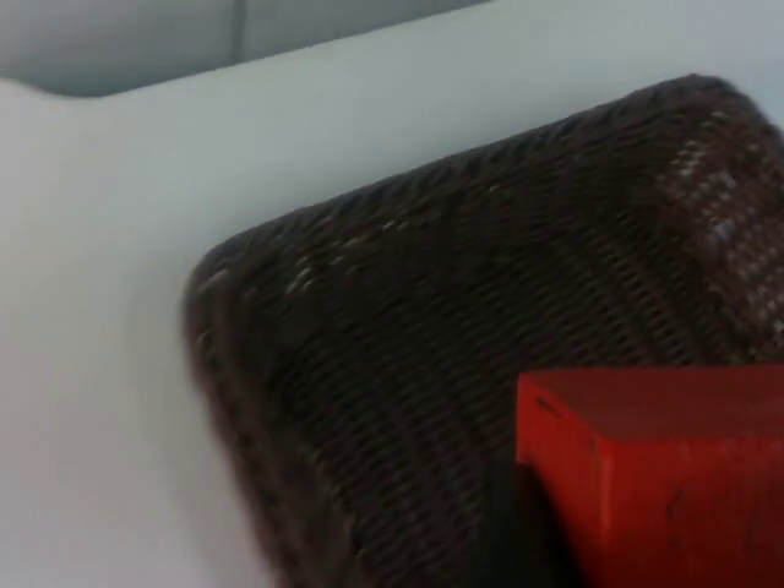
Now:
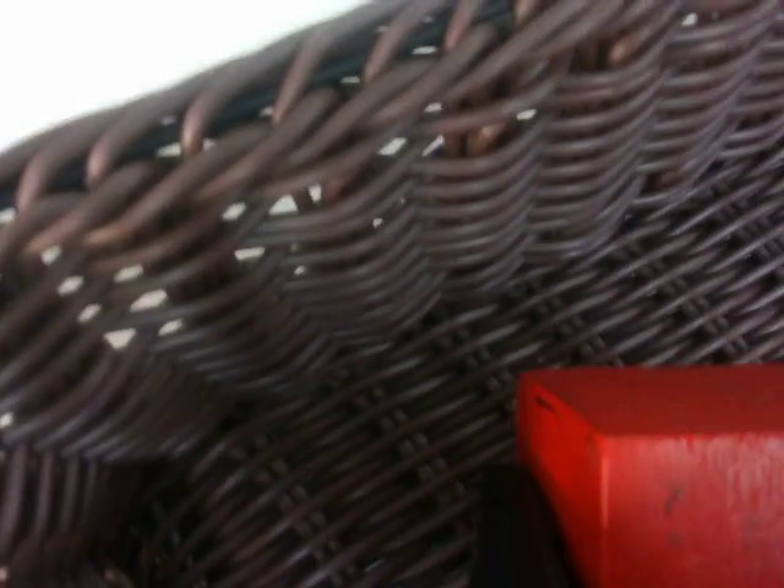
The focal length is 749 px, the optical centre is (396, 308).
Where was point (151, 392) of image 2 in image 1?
[293, 311]
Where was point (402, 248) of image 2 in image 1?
[387, 265]
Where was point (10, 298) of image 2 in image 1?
[272, 262]
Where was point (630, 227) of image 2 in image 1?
[481, 270]
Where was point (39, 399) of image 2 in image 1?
[267, 302]
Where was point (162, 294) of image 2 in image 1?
[308, 270]
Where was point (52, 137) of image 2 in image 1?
[290, 216]
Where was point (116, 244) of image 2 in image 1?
[303, 249]
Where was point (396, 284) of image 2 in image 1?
[383, 282]
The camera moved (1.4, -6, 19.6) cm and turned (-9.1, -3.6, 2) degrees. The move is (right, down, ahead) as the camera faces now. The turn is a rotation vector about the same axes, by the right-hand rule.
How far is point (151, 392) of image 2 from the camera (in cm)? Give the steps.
Same point in image 1: (293, 311)
Lens distortion: small
Corrected for the turn = (293, 311) rotated by (9.1, 3.6, -2) degrees = (338, 194)
Shift in y = 194 − 392 = -198 px
Pixels from centre = 194 − 308 = -114 px
Depth = (focal length × move down − pixels from centre × move ahead) / shift = (749 × (-6) − (-114) × 19.6) / (-198) = (-4494 − (-2234.4)) / (-198) = -2259.6 / (-198) = 11.4 cm
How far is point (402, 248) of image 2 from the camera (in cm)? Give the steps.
Same point in image 1: (387, 265)
Lens distortion: small
Corrected for the turn = (387, 265) rotated by (9.1, 3.6, -2) degrees = (431, 143)
Shift in y = 143 − 248 = -105 px
Pixels from centre = 143 − 308 = -165 px
Depth = (focal length × move down − pixels from centre × move ahead) / shift = (749 × (-6) − (-165) × 19.6) / (-105) = (-4494 − (-3234)) / (-105) = -1260 / (-105) = 12.0 cm
